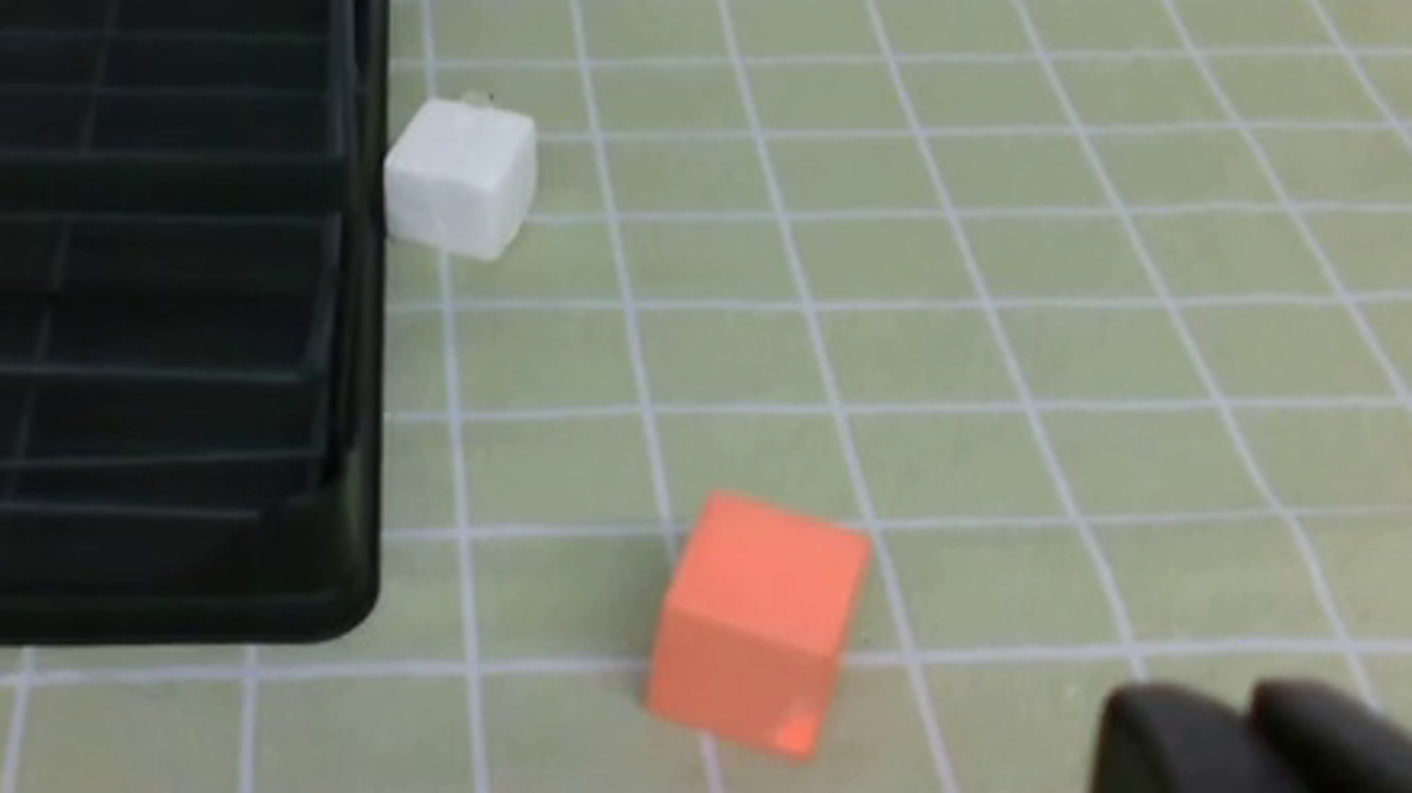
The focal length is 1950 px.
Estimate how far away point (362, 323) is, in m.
0.460
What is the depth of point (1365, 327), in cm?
53.1
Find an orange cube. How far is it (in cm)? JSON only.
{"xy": [759, 623], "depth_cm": 38.4}
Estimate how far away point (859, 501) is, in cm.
47.0
